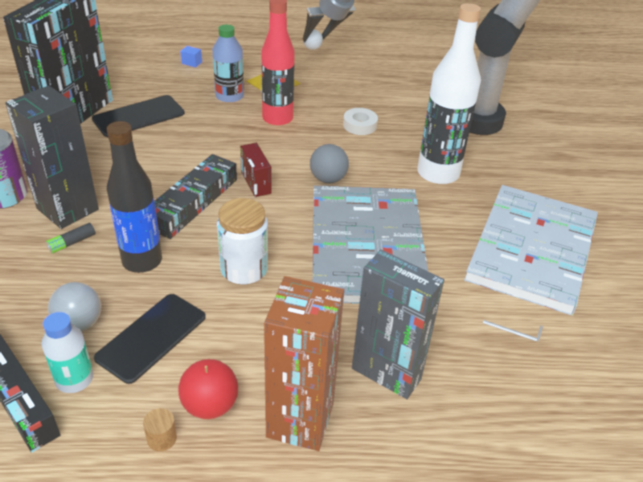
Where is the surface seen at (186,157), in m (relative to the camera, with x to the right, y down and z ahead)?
(-0.239, -0.149, 1.247)

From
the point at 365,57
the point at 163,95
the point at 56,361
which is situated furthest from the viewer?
the point at 365,57

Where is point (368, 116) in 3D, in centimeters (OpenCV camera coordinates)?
(9.0, -23.7, 134.1)

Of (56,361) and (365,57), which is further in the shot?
(365,57)

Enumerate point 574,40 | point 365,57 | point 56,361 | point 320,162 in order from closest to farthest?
point 56,361
point 320,162
point 365,57
point 574,40

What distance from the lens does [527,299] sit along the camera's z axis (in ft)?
3.356

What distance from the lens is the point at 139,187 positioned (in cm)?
93.9

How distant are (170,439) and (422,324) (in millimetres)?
318

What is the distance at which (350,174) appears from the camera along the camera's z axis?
1.230m

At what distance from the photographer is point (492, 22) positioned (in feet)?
3.940

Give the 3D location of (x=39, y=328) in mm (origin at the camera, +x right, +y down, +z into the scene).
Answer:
(-378, 117, 945)

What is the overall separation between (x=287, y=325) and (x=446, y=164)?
597 mm

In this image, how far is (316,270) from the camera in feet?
3.364

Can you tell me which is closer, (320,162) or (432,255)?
(432,255)

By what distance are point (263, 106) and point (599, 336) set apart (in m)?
0.719

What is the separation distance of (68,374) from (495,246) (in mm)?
636

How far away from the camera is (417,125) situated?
1356 mm

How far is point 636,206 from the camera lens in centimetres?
119.9

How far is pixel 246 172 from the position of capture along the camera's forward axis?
1.183 m

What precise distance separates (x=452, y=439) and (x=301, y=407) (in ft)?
0.657

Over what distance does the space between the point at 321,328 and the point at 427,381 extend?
272mm

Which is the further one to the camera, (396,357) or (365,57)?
(365,57)

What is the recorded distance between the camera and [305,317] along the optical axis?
0.703 m
